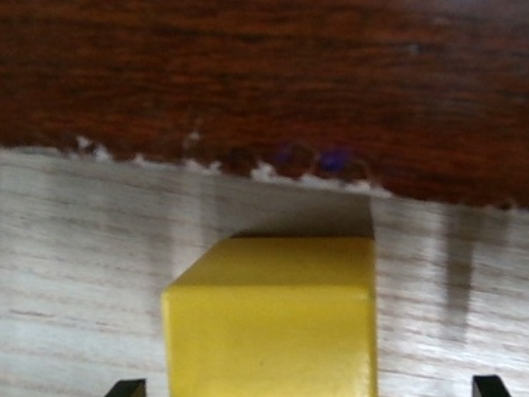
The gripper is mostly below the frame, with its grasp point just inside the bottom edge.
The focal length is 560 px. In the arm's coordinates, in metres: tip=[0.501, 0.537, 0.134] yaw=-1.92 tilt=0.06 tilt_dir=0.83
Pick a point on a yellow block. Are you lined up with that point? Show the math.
Yellow block: pixel (272, 358)
Where the gripper would land: (310, 387)
Offset right in the image ≈ -0.005 m
Offset up in the image ≈ 0.023 m
Image right, in the arm's axes = (cos(yaw), sin(yaw)) = (cos(-1.92), sin(-1.92)) = (-0.342, -0.940)
Image up, in the arm's axes = (-sin(yaw), cos(yaw)) = (0.940, -0.342)
Move = offset right × image right + offset up × image up = -0.005 × (-0.342, -0.940) + 0.023 × (0.940, -0.342) = (0.023, -0.003) m
New position = tip + move = (0.501, 0.537) + (0.023, -0.003) = (0.524, 0.534) m
Distance to move = √(0.023² + (-0.003)²) = 0.023 m
Lined up (within 0.02 m)? 0.023 ≥ 0.02, so no
